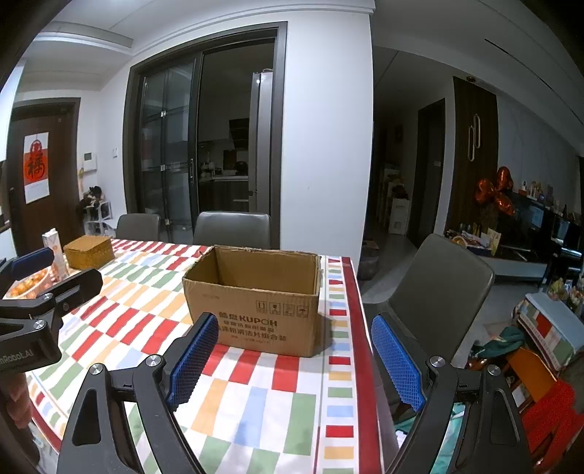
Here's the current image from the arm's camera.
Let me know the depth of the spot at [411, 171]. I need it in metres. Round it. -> 3.12 m from the camera.
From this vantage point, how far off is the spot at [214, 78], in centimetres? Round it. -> About 264 cm from the camera.
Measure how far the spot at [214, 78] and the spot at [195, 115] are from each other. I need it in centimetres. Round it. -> It comes to 215 cm.
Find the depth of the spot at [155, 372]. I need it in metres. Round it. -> Its depth is about 0.06 m.
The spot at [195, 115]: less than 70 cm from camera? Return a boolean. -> False
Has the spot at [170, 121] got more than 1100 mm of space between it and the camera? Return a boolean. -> True
